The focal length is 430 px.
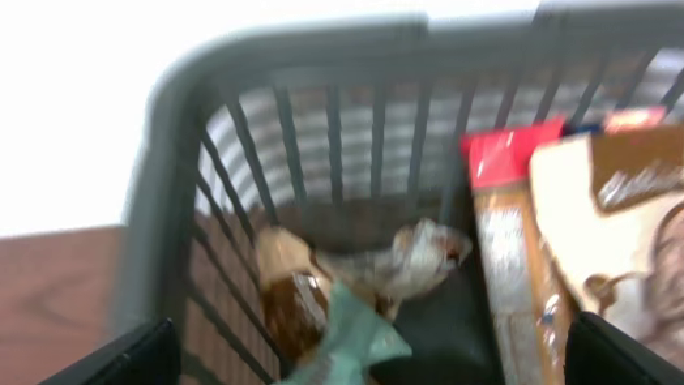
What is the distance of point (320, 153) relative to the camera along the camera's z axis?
13.99 inches

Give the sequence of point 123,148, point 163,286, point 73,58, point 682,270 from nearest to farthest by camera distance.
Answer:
point 163,286, point 682,270, point 73,58, point 123,148

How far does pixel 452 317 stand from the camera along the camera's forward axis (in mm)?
416

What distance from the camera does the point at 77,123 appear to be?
1.361 feet

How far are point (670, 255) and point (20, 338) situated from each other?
59.2 centimetres

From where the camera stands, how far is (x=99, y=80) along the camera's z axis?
382 mm

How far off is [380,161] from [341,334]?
150 mm

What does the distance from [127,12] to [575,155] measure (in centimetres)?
36.8

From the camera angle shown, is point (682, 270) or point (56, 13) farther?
point (56, 13)

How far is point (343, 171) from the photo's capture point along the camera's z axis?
0.378 metres

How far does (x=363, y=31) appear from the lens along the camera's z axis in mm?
290

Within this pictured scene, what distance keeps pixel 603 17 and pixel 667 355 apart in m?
0.244

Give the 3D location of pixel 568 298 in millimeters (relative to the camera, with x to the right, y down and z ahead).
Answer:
(165, 77, 306)

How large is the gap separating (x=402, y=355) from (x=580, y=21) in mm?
313

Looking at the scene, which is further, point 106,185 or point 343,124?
point 106,185

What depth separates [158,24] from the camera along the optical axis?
350mm

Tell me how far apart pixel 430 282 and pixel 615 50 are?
25.7 cm

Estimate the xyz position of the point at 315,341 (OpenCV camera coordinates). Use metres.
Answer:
(-0.023, 0.125, 0.358)

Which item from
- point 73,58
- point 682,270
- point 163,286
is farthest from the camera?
point 73,58

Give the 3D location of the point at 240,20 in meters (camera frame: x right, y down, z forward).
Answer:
(-0.085, -0.145, 0.356)

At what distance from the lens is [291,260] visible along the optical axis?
366mm

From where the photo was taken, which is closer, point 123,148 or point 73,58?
point 73,58

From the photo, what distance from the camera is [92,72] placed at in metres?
0.376
